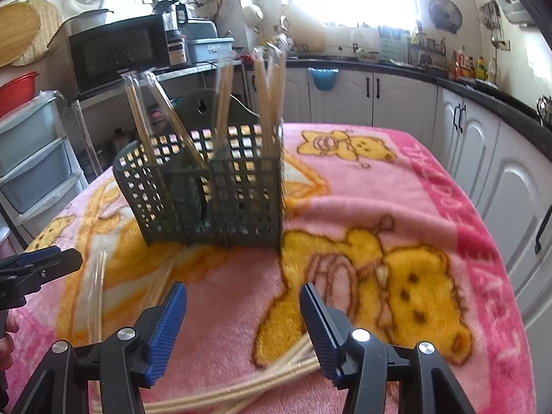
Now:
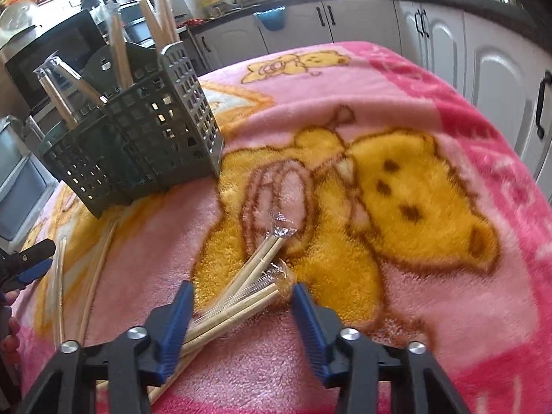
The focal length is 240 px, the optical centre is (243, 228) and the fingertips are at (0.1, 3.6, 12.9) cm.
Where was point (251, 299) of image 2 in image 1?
[309, 362]
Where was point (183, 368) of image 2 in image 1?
[246, 404]
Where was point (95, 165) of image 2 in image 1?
[171, 203]
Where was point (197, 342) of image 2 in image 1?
[261, 388]
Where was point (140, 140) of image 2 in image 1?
[227, 202]
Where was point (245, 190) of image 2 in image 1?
[304, 272]
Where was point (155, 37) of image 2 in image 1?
[263, 108]
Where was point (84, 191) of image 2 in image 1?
[143, 218]
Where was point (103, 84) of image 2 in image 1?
[193, 124]
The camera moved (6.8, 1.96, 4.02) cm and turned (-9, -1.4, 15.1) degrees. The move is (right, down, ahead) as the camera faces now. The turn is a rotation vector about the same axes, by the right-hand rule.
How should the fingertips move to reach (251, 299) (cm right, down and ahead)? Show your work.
Match in image 1: (309, 362)
Lens distortion: too large to triangulate
Depth by eye ≈ 11.9 cm
Right of the camera = (x − centre x) × depth / focal length = (251 − 243) × 11.9 / 240 = 0.4 cm
Down from the camera = (y − centre y) × depth / focal length = (299 − 228) × 11.9 / 240 = 3.5 cm
Offset = (right, down, depth) − fingertips = (0.4, 3.5, 11.9) − (0.1, 3.6, 12.9) = (0.3, -0.1, -1.0) cm
Would closing now pinch that exact spot? yes
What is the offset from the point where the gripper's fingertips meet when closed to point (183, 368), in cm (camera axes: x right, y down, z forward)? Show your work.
Match in image 1: (246, 404)
Lens distortion: too large to triangulate
Depth by eye ≈ 11.2 cm
Right of the camera ≈ -3.2 cm
Down from the camera ≈ 7.7 cm
Offset = (right, down, depth) − fingertips = (-3.2, 7.7, 11.2) − (0.1, 3.6, 12.9) = (-3.3, 4.1, -1.7) cm
Would closing now pinch that exact spot? no
